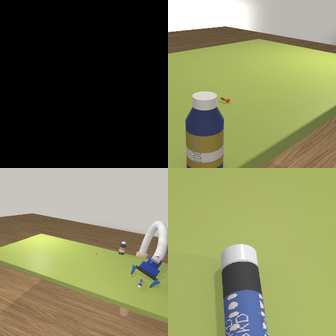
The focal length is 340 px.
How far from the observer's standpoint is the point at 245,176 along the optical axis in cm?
21.0

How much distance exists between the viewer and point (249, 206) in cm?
19.5

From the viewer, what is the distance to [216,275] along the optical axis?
0.539 ft

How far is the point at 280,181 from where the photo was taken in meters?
0.214
